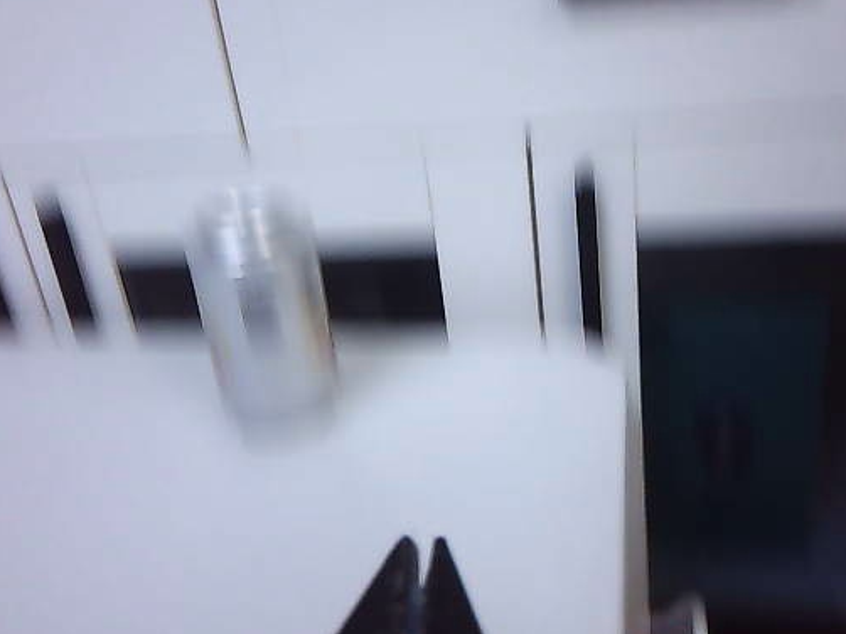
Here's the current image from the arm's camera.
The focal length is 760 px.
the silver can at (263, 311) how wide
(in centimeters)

About 6.4cm

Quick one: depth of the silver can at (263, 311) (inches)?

About 15.5in

